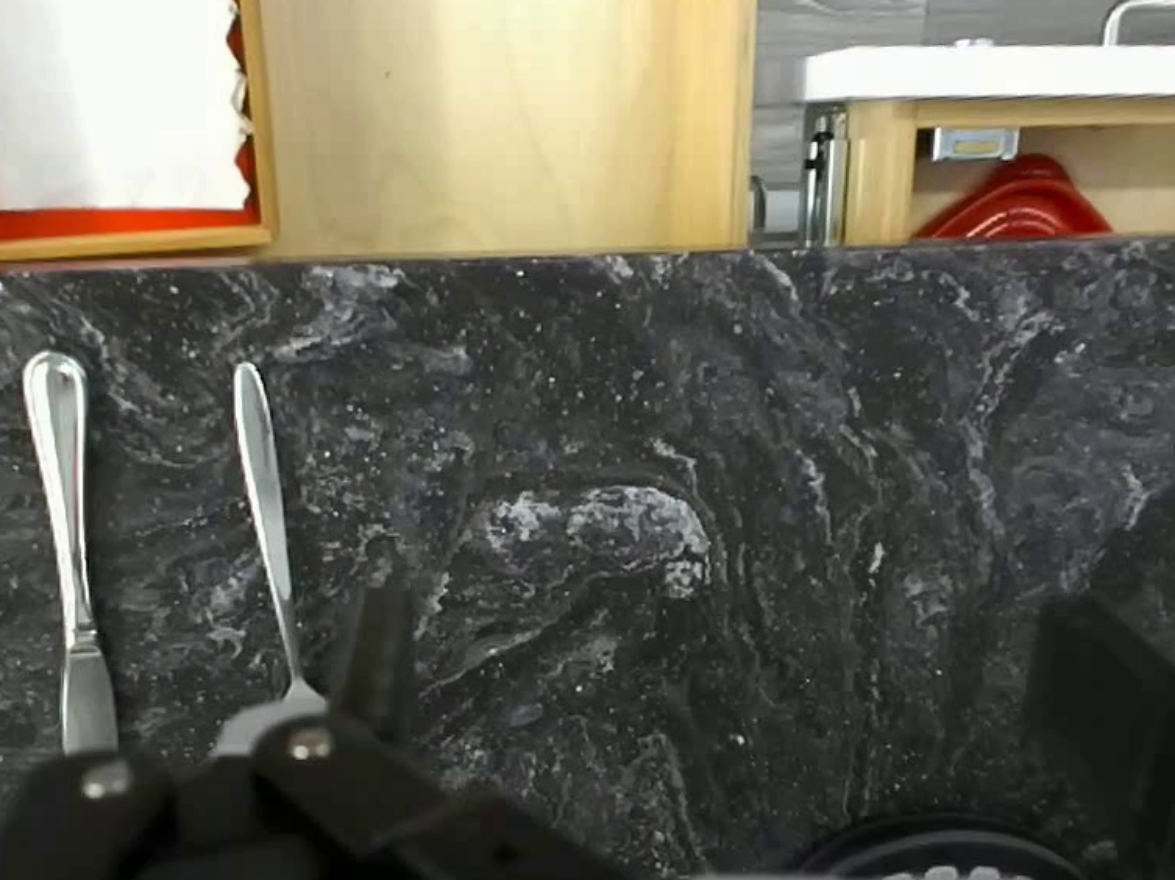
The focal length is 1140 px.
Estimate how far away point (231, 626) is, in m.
0.450
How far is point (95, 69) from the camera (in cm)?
50.4
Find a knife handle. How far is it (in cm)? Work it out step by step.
Location: (50, 378)
Edges: (51, 351), (79, 639)
Span in pixels = sqrt((79 - 51)^2 + (639 - 351)^2) = 289 px
Physical span: about 11.0 cm
Depth = focal length * physical span / span in pixels = 1140 * 11.0 / 289 = 43.4 cm
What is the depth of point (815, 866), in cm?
51.7
